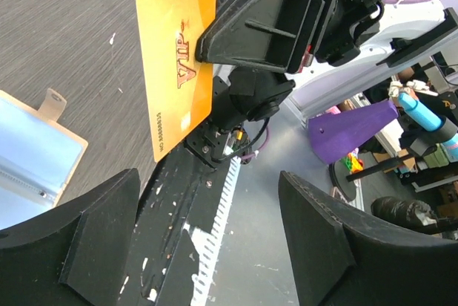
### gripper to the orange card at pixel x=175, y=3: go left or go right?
Confirmed: left.

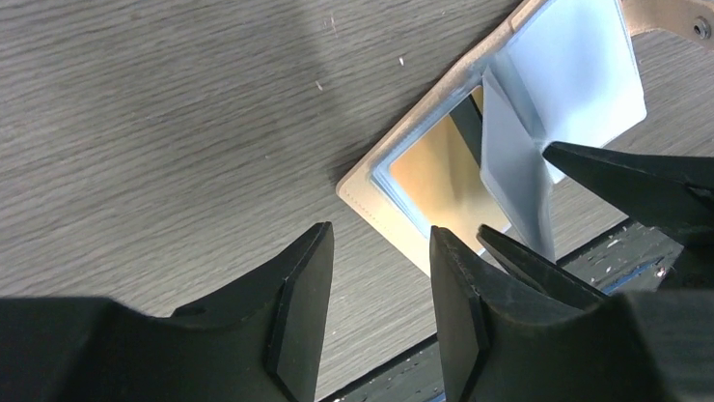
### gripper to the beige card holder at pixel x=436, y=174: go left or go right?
Confirmed: right.

